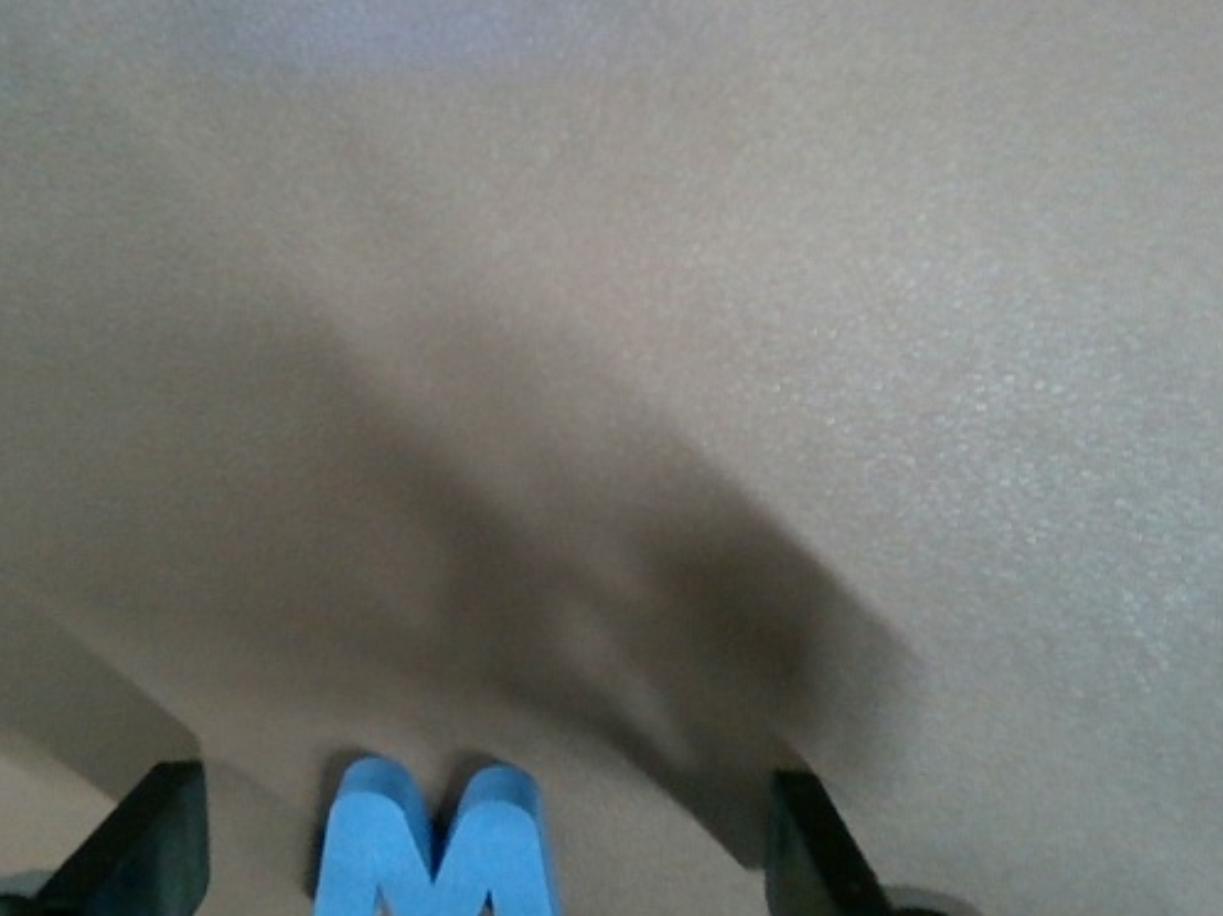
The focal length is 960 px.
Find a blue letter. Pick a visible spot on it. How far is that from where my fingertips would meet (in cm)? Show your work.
Where the fingertips would meet: at (489, 817), depth ~ 16.4 cm
Blue letter: at (380, 863), depth ~ 14.3 cm
Ahead = object depth - fingertip depth = 14.3 - 16.4 = -2.1 cm
Right of the fingertips ~ -1.5 cm
Down from the fingertips ~ -0.1 cm
Distance = sqrt(ahead**2 + right**2 + down**2) = sqrt((-2.1)**2 + (-1.5)**2 + (-0.1)**2) = 2.6 cm
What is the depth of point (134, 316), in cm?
12.5
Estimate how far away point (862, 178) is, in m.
0.115
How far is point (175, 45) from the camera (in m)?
0.114
